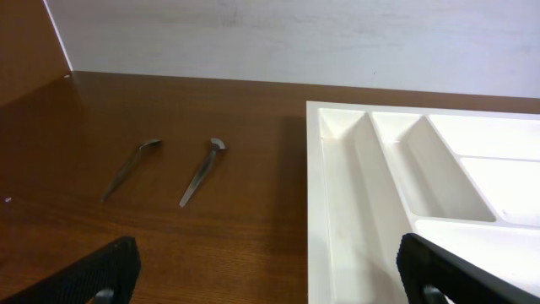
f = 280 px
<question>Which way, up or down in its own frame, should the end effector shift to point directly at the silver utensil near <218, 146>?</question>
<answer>down</answer>
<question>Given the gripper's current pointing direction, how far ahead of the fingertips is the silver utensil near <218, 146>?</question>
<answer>303 mm</answer>
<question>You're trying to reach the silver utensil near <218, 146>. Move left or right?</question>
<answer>left</answer>
